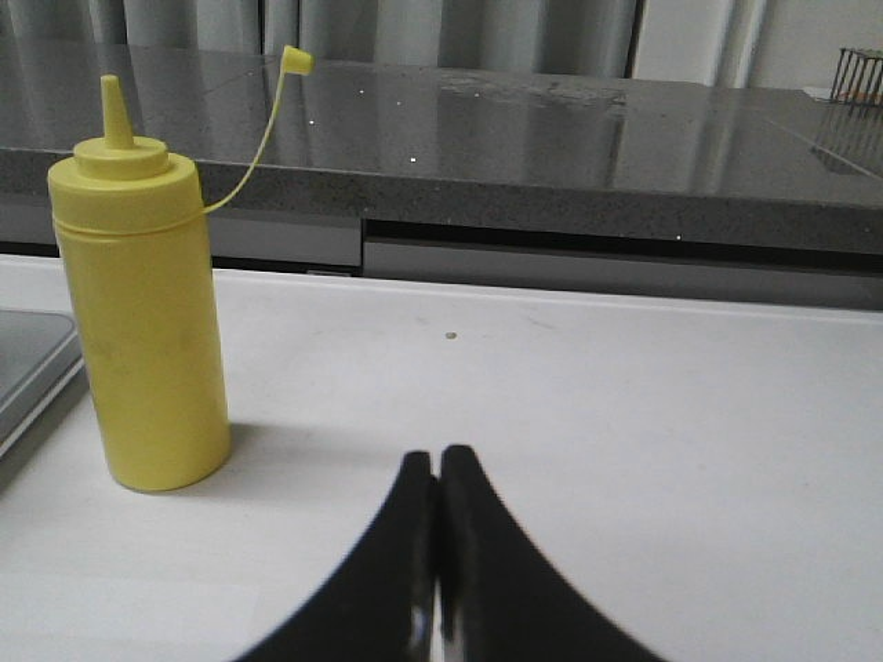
[request] Sideways distance, fingertips to the yellow squeeze bottle near [130, 210]? In metres, please. Answer in JSON. Count right as positive.
[reply] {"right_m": -0.13}
[request] Approach-axis distance from fingertips to the yellow squeeze bottle near [130, 210], please. In metres, please. Answer in JSON.
[reply] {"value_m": 0.18}
